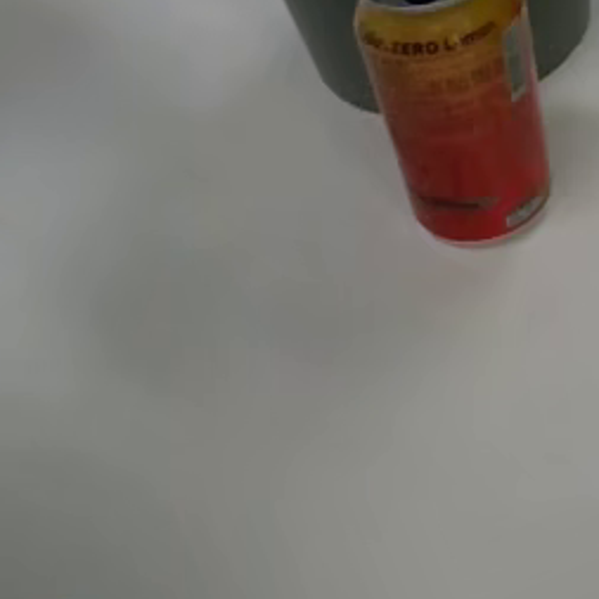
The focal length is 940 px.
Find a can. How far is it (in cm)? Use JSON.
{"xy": [446, 34], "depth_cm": 33.2}
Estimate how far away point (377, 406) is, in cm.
38.1
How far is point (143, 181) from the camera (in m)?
0.505
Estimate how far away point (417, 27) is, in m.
0.332
